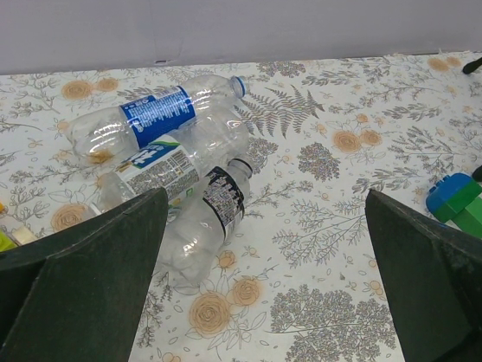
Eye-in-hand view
(1) Tell me the sideways offset of the blue label at x=160, y=113 relative to the end effector.
A. left: 12.9 centimetres
B. right: 12.9 centimetres
Solution: A.
(2) distance camera the blue label at x=160, y=113
A. 22.4 centimetres
B. 39.9 centimetres
Solution: B.
(3) from the fingertips, is the green block at x=478, y=219 under 20 centimetres away
A. No
B. Yes
Solution: A.
